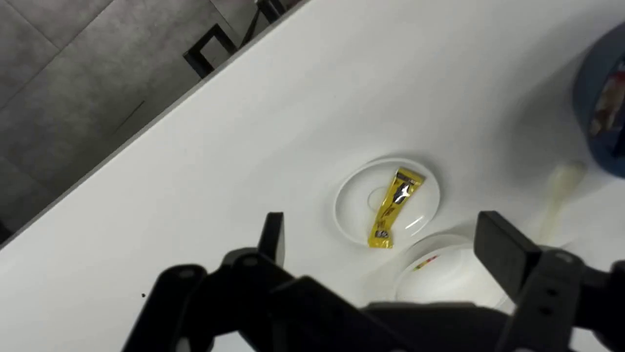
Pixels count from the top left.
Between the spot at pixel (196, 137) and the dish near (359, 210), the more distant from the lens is the dish near (359, 210).
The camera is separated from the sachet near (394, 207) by 412mm.
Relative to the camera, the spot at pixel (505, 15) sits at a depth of 320mm.
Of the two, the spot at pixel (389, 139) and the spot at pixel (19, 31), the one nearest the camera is the spot at pixel (389, 139).
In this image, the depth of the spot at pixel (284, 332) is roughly 97mm.
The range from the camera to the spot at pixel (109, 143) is 1306mm.
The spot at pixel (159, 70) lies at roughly 1183mm from the camera.
